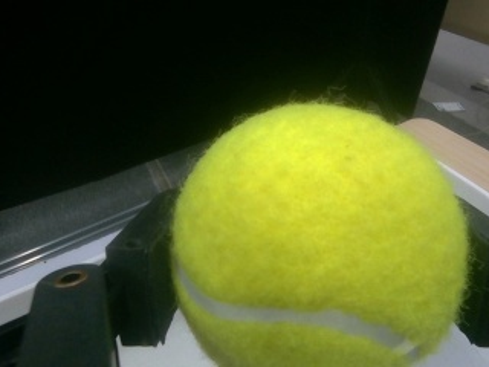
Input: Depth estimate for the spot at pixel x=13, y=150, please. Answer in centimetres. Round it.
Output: 104 cm or so.
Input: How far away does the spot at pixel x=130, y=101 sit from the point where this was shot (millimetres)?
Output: It's about 1074 mm away.
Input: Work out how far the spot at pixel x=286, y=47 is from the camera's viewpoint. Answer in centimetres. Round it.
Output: It's about 115 cm away.
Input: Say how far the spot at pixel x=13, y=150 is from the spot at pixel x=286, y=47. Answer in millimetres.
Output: 922 mm
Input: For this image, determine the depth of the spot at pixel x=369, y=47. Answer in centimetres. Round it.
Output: About 124 cm from the camera.
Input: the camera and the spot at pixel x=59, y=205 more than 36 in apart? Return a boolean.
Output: true
